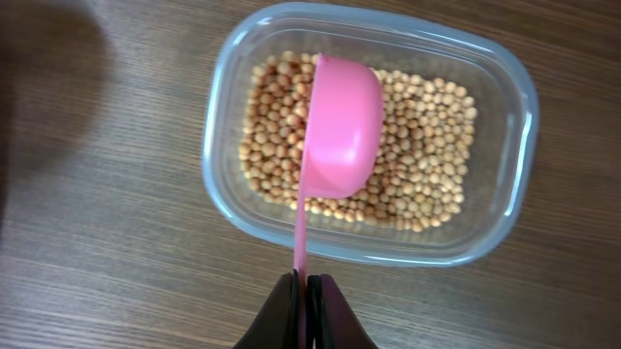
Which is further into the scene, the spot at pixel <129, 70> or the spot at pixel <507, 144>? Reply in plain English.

Between the spot at pixel <129, 70> and the spot at pixel <507, 144>, the object deeper in the scene is the spot at pixel <129, 70>.

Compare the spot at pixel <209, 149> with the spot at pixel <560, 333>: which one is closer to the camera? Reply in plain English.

Checking the spot at pixel <209, 149> against the spot at pixel <560, 333>, the one with less depth is the spot at pixel <209, 149>.

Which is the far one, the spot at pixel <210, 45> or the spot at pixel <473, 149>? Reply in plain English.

Depth comparison of the spot at pixel <210, 45> and the spot at pixel <473, 149>: the farther is the spot at pixel <210, 45>.

